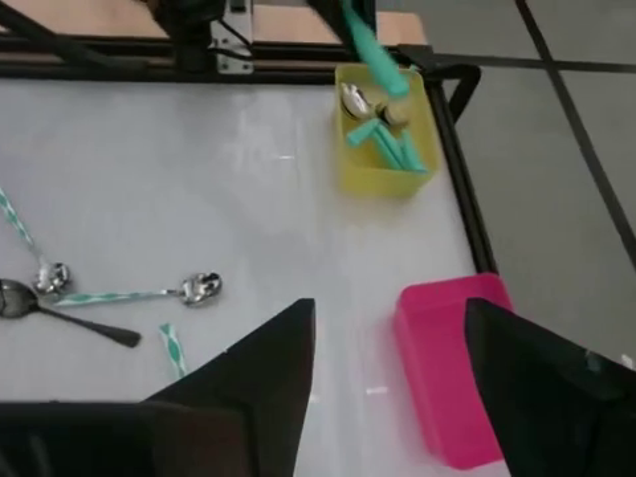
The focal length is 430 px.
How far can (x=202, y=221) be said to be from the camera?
1.799 feet

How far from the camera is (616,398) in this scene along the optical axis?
56mm

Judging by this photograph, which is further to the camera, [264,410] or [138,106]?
[138,106]

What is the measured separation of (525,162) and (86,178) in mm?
1720

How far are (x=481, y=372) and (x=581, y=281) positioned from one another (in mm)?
1742

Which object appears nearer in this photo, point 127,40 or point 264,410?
point 264,410

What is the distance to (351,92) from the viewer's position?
2.032 ft

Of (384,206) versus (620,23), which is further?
(620,23)

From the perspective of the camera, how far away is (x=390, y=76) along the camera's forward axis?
318 millimetres

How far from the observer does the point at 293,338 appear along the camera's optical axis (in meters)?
0.081

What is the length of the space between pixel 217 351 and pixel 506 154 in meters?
1.680

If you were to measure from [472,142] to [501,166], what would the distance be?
0.527 ft

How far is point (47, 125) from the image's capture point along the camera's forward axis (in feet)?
1.936

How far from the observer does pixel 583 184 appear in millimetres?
1761

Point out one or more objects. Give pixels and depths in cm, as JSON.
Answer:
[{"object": "yellow bin", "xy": [384, 137], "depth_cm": 59.0}]

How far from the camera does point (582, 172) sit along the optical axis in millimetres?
1793

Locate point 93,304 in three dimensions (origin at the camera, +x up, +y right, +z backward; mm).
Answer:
(-73, -247, -488)

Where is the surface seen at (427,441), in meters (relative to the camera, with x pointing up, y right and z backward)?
(-0.218, 0.117, -0.448)
